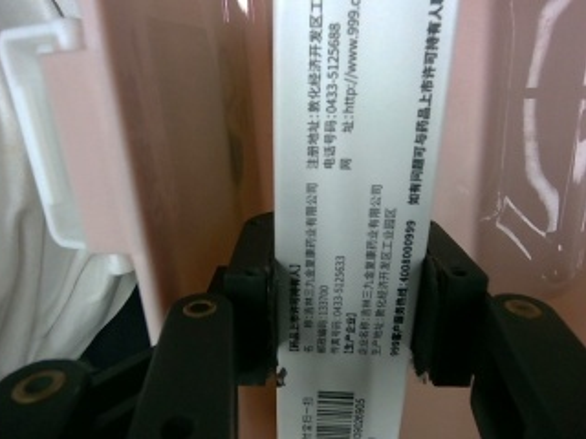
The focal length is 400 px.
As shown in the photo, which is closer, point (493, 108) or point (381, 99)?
point (381, 99)

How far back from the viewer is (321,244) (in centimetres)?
7.9

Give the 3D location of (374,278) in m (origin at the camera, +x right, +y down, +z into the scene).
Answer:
(0.017, 0.012, 0.081)

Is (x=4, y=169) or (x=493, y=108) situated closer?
(x=493, y=108)

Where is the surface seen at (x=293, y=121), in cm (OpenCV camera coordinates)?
(0.0, -1.8, 7.1)

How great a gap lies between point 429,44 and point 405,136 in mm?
15

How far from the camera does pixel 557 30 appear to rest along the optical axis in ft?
0.512

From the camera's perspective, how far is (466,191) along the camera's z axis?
7.14 inches

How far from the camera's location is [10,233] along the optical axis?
201 millimetres

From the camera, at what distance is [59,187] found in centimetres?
8.5

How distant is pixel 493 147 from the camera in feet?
0.571

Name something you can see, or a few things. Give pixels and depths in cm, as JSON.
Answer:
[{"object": "white-and-green carton", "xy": [354, 183], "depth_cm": 7.4}]

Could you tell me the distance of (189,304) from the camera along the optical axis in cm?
7.0

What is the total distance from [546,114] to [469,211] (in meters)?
0.052

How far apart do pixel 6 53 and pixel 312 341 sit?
0.275ft

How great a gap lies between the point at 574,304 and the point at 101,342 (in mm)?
308

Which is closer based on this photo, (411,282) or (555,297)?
(411,282)

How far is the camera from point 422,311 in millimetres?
80
